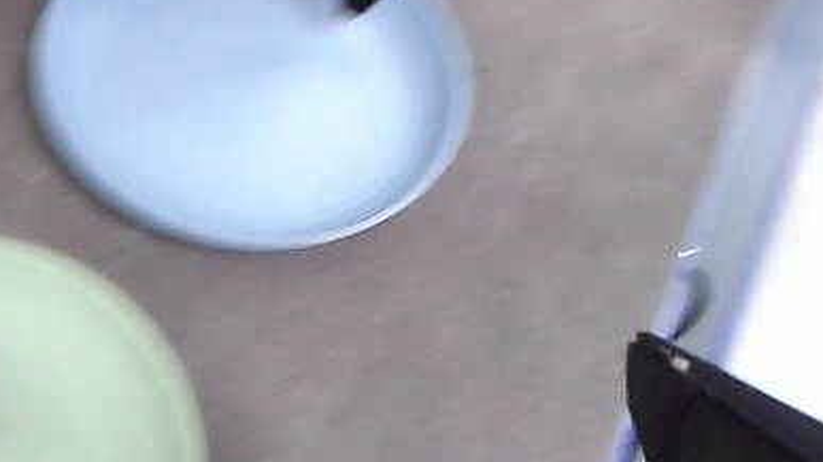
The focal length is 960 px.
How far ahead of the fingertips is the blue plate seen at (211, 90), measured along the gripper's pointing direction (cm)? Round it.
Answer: 34 cm.
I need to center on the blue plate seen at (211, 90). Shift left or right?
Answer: Left.
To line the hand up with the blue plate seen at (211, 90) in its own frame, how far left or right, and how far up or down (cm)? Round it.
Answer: 5 cm left; 5 cm down.
